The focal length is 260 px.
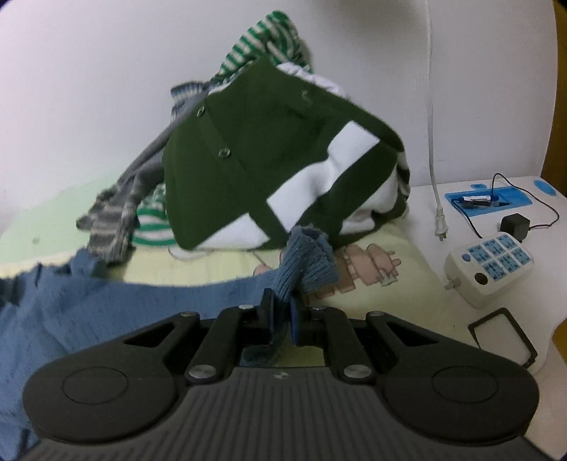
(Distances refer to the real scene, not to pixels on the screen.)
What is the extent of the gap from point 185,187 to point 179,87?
218 millimetres

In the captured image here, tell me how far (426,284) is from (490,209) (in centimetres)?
45.5

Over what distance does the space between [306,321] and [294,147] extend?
164 mm

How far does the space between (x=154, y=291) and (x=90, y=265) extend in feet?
0.348

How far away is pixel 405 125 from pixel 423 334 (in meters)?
0.527

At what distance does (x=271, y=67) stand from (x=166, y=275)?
239mm

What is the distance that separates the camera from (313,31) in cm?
35.4

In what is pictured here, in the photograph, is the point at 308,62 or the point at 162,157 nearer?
the point at 162,157

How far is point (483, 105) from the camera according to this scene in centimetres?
46.1

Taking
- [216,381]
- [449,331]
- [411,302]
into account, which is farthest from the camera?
[411,302]

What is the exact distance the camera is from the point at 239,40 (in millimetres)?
329

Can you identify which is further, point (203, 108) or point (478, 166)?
point (478, 166)

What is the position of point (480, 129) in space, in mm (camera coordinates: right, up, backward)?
(501, 262, -498)

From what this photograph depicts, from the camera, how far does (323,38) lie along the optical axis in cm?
36.2

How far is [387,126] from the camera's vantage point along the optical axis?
0.648ft

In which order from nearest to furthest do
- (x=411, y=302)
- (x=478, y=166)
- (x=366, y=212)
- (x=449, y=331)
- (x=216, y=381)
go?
(x=216, y=381), (x=449, y=331), (x=411, y=302), (x=366, y=212), (x=478, y=166)

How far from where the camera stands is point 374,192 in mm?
201

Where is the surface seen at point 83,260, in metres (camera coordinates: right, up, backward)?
(-0.216, -0.030, -0.223)

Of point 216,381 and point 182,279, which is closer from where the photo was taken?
point 216,381

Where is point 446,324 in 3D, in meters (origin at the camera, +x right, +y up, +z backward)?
(0.115, -0.065, -0.153)

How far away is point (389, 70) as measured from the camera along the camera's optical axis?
408 millimetres

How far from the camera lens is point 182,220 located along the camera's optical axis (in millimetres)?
246

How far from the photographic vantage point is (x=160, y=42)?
1.059 ft
